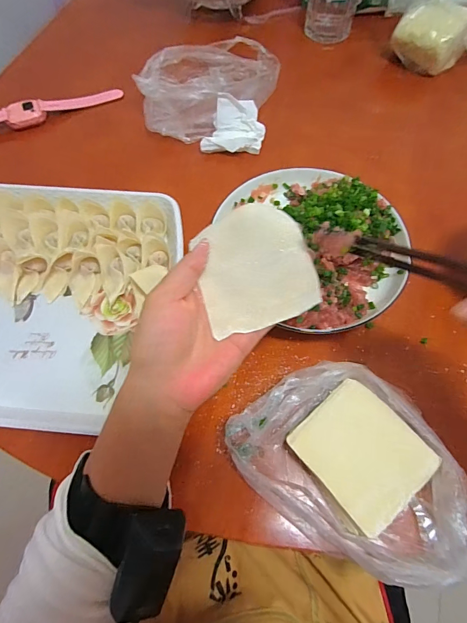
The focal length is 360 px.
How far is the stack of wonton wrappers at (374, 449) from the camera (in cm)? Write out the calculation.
Edges: (314, 409), (408, 505)
Physical span ≈ 10.9 cm
Span in the image = √((408 - 314)² + (505 - 409)²) = 134 px
Depth = focal length · physical span / span in the image = 360 · 10.9 / 134 = 29.3 cm
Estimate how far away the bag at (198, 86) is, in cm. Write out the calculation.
Edges: (133, 78), (278, 78)
Physical span ≈ 19.6 cm
Span in the image = 278 - 133 = 145 px
Depth = focal length · physical span / span in the image = 360 · 19.6 / 145 = 48.7 cm
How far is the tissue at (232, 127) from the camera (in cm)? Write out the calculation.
Edges: (200, 140), (263, 140)
Physical span ≈ 8.0 cm
Span in the image = 263 - 200 = 63 px
Depth = focal length · physical span / span in the image = 360 · 8.0 / 63 = 45.7 cm
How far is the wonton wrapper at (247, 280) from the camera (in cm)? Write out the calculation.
Edges: (238, 207), (271, 326)
Physical span ≈ 9.0 cm
Span in the image = √((271 - 238)² + (326 - 207)²) = 123 px
Depth = focal length · physical span / span in the image = 360 · 9.0 / 123 = 26.3 cm
